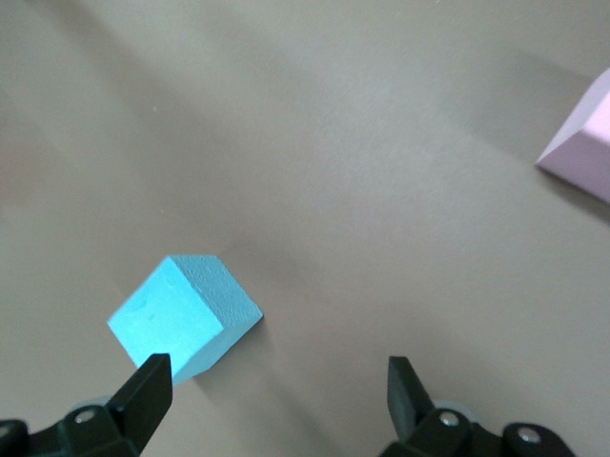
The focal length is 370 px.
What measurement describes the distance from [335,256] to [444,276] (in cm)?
7.4

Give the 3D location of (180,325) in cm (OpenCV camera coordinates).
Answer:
(-7.8, 5.8, 22.6)

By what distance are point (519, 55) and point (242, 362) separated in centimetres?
28.5

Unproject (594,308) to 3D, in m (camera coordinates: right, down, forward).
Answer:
(0.171, 0.047, 0.217)

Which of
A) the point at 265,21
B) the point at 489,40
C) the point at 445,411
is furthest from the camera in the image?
the point at 265,21

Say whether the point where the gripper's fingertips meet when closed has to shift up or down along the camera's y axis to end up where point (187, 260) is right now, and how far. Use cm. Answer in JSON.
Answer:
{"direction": "up", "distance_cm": 3.9}

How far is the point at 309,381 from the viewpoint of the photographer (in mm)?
262

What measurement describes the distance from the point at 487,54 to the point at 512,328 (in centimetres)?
17.9

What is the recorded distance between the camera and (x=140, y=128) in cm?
31.4

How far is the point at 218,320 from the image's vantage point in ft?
0.72

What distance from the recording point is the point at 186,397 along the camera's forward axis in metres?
0.29

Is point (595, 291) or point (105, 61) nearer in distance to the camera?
point (595, 291)

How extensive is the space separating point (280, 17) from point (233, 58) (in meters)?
0.05

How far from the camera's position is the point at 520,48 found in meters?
0.24

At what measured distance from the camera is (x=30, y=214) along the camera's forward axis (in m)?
0.34

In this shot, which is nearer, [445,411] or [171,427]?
[445,411]

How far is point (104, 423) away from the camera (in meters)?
0.10

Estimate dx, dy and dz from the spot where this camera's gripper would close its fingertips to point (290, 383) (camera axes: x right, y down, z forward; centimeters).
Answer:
(-0.2, 5.1, 10.1)

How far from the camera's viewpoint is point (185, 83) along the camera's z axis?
0.30 meters

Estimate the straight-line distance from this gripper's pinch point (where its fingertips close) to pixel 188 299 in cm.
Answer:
9.0

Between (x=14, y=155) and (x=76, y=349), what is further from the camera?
(x=14, y=155)

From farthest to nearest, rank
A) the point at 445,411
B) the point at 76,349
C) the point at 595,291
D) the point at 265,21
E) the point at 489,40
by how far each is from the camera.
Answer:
1. the point at 76,349
2. the point at 265,21
3. the point at 489,40
4. the point at 595,291
5. the point at 445,411

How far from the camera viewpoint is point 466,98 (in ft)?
0.80

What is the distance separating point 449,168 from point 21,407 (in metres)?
0.41

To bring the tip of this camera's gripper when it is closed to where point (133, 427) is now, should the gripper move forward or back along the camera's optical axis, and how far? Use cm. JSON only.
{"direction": "back", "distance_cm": 4.6}

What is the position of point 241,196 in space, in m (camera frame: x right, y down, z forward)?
(-0.051, -0.026, 0.284)
